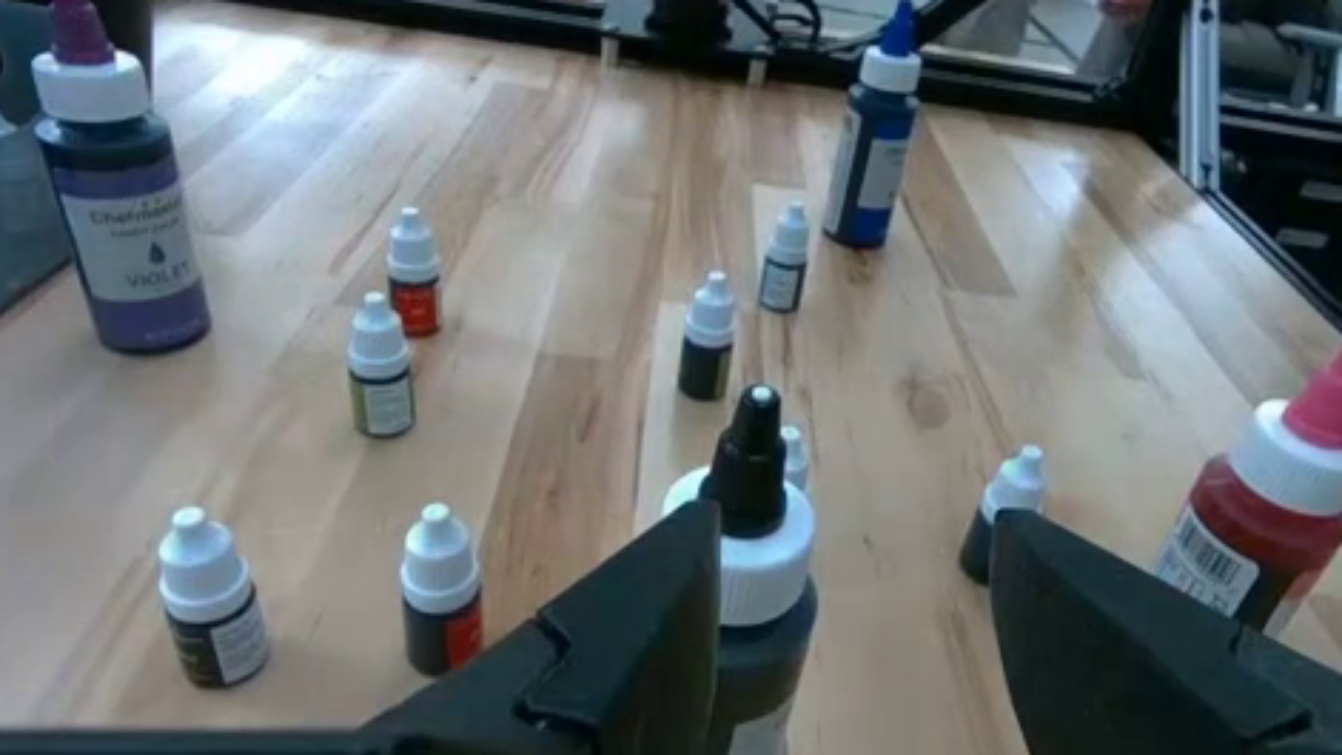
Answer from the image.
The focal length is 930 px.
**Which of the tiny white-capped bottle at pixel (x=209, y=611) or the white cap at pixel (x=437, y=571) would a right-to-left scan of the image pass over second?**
the tiny white-capped bottle

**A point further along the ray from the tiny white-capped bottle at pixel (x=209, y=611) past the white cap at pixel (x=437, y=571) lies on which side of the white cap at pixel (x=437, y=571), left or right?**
right

